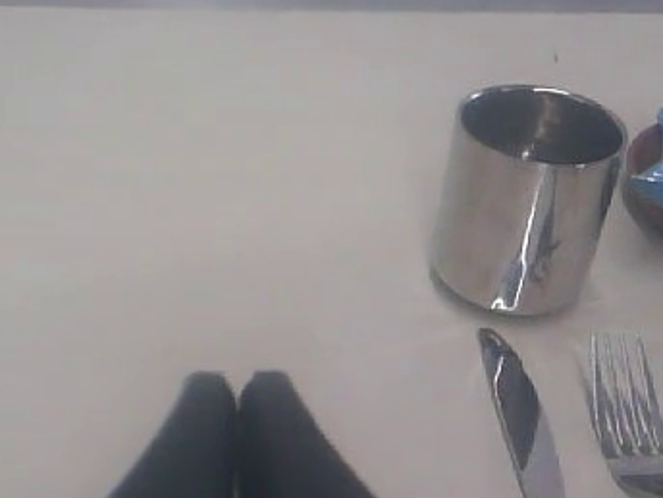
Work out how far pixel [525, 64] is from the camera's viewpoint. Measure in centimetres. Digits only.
64.8

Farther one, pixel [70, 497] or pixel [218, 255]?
pixel [218, 255]

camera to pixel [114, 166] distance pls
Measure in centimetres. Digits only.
50.3

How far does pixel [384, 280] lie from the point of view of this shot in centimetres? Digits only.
43.8

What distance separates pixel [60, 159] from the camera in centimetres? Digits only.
50.7

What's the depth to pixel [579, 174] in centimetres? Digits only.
37.6

